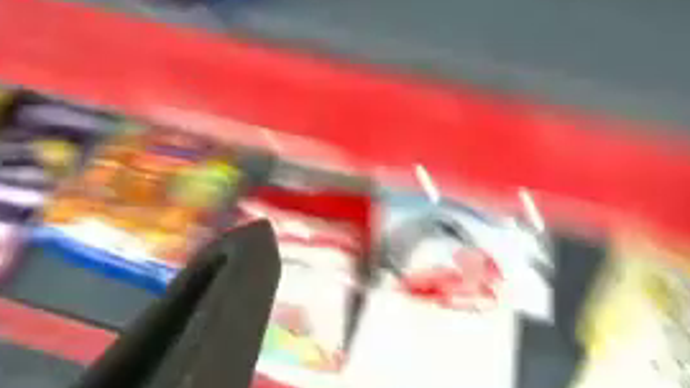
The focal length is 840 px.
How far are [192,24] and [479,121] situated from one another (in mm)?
117

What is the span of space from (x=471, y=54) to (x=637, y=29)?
63mm

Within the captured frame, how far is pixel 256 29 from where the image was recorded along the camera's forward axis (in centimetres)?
34.2

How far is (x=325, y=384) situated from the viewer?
0.71 meters

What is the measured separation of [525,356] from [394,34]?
1.418ft

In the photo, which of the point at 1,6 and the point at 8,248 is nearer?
the point at 1,6

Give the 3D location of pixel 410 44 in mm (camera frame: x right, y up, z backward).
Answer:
(26, 55, -325)

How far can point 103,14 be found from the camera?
14.16 inches

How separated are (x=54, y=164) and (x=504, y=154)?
686 millimetres

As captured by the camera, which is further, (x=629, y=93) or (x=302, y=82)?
(x=302, y=82)

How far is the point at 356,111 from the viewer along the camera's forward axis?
32.4cm

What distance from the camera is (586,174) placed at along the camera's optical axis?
29.0cm

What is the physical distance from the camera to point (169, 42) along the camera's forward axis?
1.148 ft

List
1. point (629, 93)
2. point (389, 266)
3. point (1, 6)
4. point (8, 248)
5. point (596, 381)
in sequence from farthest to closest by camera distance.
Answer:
point (8, 248)
point (389, 266)
point (596, 381)
point (1, 6)
point (629, 93)

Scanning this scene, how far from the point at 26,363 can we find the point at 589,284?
2.919 ft

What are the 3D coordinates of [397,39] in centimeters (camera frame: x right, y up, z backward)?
(2.2, 5.7, -32.8)

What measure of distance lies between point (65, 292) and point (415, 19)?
1.931 feet

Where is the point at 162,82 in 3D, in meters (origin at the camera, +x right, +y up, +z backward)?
(-0.067, 0.042, -0.361)

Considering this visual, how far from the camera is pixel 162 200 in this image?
32.47 inches

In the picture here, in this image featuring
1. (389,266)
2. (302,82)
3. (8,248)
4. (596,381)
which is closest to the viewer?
(302,82)

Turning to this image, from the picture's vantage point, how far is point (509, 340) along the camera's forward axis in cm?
68.6

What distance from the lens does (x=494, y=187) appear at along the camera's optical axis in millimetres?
312

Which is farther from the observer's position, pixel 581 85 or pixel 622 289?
pixel 622 289
